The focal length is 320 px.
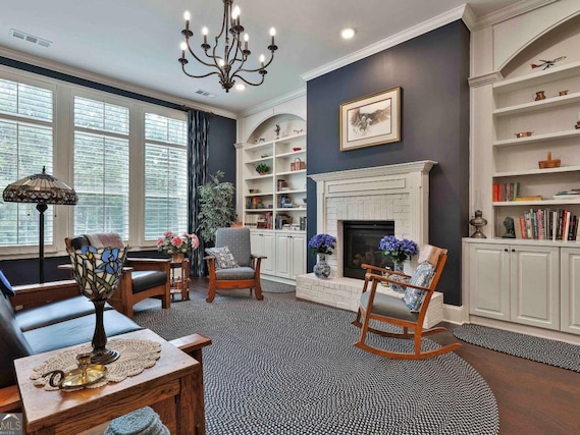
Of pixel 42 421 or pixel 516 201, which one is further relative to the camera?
pixel 516 201

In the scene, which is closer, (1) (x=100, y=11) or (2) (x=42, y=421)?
(2) (x=42, y=421)

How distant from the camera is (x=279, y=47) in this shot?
4080mm

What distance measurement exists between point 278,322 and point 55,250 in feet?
11.1

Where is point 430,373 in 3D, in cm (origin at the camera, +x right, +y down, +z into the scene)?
(100, 111, 233)

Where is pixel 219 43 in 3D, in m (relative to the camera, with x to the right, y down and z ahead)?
(-0.87, -2.16, 3.98)

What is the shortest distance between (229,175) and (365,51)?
3515 millimetres

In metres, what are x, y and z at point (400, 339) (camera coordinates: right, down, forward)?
(0.98, 1.09, 2.92)

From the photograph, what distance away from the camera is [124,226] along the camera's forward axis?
5168mm

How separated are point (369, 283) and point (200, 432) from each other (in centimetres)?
287

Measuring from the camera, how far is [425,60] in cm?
371

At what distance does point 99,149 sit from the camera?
4.88 m

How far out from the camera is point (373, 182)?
4.03 meters

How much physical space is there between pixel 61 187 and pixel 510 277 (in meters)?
4.29

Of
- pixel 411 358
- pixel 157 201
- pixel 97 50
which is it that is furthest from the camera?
pixel 157 201

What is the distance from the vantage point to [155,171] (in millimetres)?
5550

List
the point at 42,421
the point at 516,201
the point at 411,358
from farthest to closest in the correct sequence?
the point at 516,201 → the point at 411,358 → the point at 42,421

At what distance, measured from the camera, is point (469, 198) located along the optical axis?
3589 mm

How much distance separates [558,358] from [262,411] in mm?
2397

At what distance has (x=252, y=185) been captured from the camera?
6.64 meters

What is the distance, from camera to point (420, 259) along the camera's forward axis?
2.93 metres

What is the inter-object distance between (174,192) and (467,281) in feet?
15.6

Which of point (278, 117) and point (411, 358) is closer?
point (411, 358)
